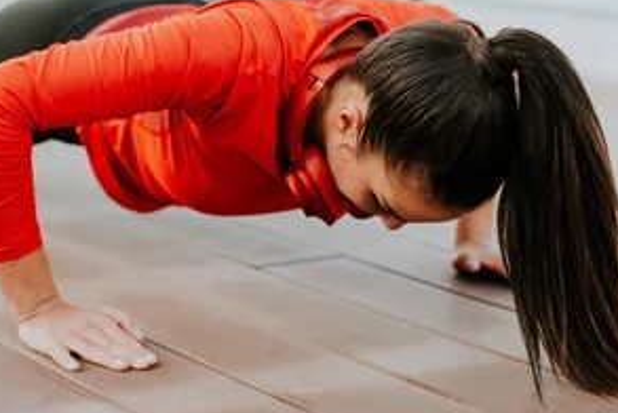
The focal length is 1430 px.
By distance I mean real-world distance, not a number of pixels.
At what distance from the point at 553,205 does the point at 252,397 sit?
0.43m

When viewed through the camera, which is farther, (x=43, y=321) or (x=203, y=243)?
(x=203, y=243)

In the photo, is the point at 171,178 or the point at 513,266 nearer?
the point at 513,266

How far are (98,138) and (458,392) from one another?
0.80 meters

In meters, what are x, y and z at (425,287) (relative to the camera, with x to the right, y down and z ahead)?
(0.18, 0.13, 2.27)

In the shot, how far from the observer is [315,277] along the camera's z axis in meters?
2.32

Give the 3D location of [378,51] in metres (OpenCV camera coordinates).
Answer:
(0.09, -0.19, 1.74)

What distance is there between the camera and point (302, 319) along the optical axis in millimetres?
2085

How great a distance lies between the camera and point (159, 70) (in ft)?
5.94

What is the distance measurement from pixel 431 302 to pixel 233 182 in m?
0.36

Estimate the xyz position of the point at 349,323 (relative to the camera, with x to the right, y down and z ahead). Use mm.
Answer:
(58, 169, 2071)

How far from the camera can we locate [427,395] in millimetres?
1771

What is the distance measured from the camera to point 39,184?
300 cm

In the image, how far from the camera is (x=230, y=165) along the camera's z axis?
6.76 ft

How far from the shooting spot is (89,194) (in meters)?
2.89

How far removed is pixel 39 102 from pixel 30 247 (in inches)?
7.8

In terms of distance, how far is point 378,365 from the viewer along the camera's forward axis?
1886 mm

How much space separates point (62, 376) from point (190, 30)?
0.47m

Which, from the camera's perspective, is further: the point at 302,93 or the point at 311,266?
the point at 311,266

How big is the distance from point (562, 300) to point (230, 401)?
42 centimetres

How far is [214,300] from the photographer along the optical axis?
2.17 m
